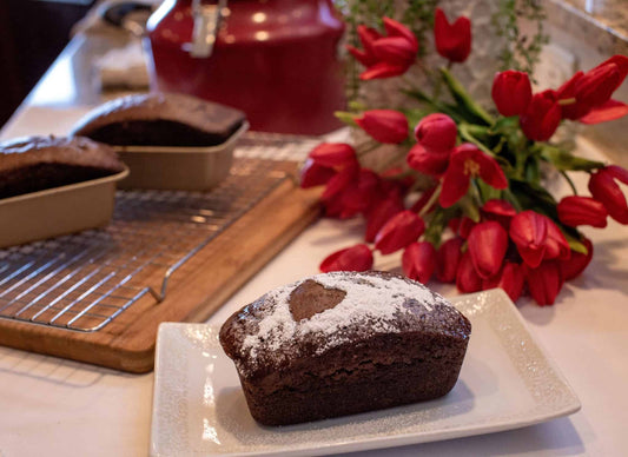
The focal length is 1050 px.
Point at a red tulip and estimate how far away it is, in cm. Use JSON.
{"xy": [467, 171], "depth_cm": 75.3}
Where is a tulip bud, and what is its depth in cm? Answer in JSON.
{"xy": [488, 247], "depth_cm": 74.8}
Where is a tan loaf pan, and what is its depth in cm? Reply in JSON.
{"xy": [178, 165], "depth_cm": 89.2}
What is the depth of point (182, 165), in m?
0.891
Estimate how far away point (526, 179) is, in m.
0.804
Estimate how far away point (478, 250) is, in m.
0.751
